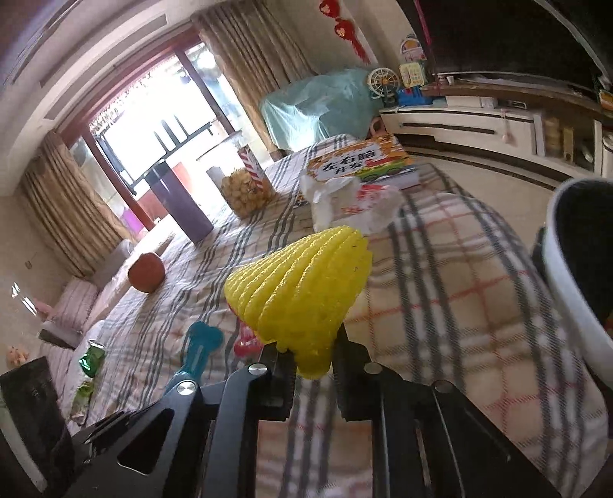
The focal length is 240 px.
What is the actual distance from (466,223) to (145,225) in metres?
2.761

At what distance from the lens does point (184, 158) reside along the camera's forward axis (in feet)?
10.121

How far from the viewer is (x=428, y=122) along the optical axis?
3.834 ft

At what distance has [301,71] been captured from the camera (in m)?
1.986

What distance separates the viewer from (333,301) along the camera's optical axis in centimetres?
9.5

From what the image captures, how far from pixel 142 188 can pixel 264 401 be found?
406.3 cm

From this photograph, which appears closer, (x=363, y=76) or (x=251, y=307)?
(x=251, y=307)

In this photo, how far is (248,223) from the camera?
1.312ft

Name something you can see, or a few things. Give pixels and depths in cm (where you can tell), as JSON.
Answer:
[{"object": "plaid cloth", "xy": [452, 291], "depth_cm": 13.6}, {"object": "yellow foam net", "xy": [303, 295]}, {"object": "bin", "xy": [575, 276]}, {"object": "book", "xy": [360, 163], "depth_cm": 30.9}, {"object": "crumpled white bag", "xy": [353, 203], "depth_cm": 18.2}]

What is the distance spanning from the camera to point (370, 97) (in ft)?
4.657

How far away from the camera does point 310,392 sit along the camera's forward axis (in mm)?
142

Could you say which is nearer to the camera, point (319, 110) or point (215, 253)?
point (215, 253)

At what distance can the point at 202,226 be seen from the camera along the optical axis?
0.473 meters

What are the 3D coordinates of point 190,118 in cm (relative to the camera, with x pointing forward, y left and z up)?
(283.9, 191.4, 227.7)

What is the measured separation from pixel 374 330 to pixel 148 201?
387.1cm

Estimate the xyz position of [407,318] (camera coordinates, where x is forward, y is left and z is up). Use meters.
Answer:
(0.143, -0.063, -0.037)

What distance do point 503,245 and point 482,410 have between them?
0.360 ft

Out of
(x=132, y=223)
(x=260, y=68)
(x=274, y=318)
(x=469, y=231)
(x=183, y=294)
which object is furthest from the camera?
(x=132, y=223)
